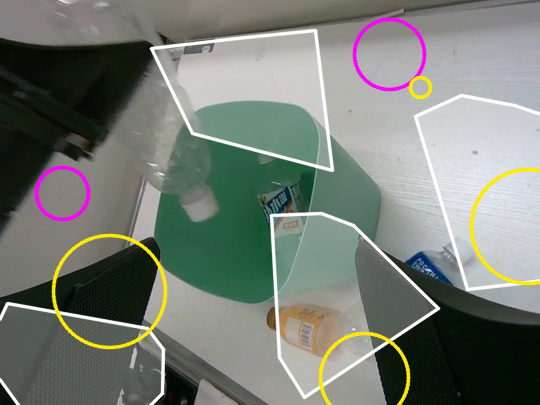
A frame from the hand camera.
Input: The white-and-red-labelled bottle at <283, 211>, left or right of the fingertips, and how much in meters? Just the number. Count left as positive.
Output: -0.024
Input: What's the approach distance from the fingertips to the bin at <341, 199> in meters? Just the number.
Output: 0.150
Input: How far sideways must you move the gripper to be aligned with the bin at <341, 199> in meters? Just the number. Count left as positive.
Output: -0.082
